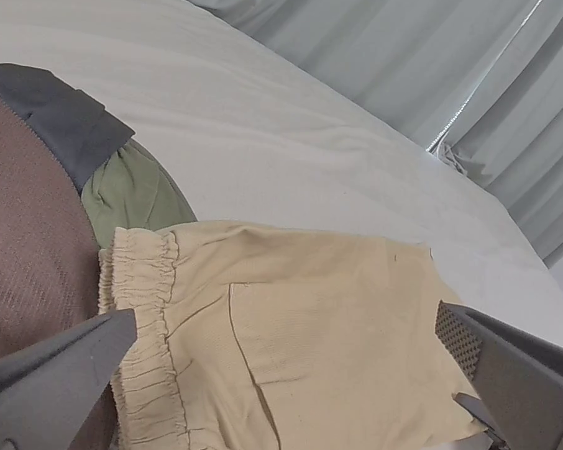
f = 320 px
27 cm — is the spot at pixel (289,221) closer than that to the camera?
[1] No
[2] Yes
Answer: 1
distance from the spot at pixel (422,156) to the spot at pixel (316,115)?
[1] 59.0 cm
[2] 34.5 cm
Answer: 1
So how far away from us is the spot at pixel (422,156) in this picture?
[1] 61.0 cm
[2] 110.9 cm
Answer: 2
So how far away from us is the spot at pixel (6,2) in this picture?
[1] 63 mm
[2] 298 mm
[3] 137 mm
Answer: 2
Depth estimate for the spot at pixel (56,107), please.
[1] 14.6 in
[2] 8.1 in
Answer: 2
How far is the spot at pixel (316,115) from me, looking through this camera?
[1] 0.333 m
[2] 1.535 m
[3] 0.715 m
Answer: 3
